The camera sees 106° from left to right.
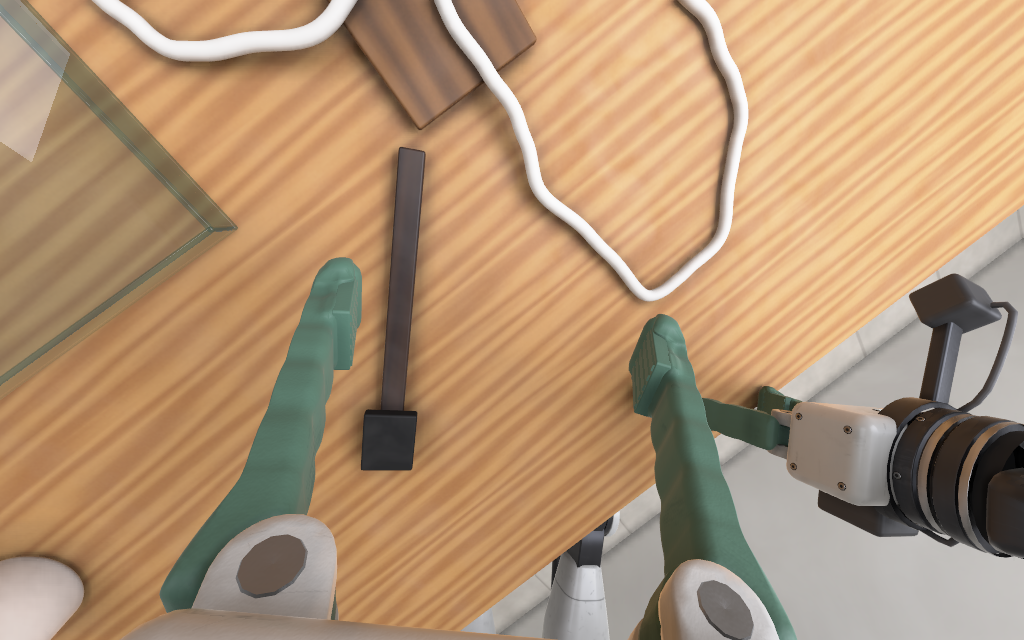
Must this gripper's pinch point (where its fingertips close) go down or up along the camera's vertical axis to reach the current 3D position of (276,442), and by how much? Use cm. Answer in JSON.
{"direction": "down", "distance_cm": 2.7}

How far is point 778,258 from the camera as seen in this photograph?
0.35 m

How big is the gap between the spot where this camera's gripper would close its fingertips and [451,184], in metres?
0.15

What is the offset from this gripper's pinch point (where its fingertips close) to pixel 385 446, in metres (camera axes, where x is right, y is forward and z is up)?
(-0.096, 0.127, -0.101)

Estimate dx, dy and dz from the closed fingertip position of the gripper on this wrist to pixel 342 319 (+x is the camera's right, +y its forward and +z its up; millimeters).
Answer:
(-54, -45, -1)

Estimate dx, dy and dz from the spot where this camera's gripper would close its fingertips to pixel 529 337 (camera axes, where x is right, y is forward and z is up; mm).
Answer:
(18, 150, -16)

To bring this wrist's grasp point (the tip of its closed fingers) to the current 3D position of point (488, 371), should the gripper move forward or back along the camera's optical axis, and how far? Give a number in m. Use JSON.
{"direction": "forward", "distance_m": 0.151}

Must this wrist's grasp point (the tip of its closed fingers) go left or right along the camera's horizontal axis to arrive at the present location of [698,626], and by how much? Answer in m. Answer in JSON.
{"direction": "right", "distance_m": 0.035}

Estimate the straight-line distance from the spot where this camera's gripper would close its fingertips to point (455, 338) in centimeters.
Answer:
14.5

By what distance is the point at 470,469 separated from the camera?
35.0cm

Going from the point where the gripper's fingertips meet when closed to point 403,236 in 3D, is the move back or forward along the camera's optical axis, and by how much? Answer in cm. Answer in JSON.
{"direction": "forward", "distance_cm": 9.8}

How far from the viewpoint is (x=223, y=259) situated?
266 mm

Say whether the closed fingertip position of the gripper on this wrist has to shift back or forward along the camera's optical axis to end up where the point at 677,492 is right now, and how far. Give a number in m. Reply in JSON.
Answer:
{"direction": "back", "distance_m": 0.076}

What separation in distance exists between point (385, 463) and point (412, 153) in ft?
0.77

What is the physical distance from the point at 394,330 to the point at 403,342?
1.2 cm

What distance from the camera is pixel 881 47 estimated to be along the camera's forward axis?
0.32 meters

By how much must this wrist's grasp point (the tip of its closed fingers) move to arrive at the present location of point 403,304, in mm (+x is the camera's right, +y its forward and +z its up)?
(-77, 110, 10)

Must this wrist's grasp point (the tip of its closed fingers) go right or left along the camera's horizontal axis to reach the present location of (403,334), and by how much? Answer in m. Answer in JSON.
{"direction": "left", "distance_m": 0.079}

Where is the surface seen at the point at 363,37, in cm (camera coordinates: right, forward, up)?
(-9.2, 23.8, 17.5)
